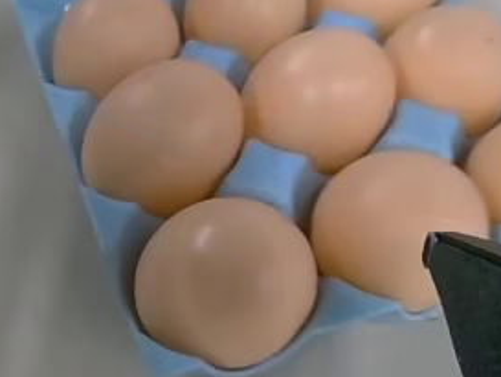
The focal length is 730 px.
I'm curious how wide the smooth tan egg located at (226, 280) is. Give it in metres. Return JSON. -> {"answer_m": 0.029}
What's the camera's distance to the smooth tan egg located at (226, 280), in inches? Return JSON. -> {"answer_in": 4.5}
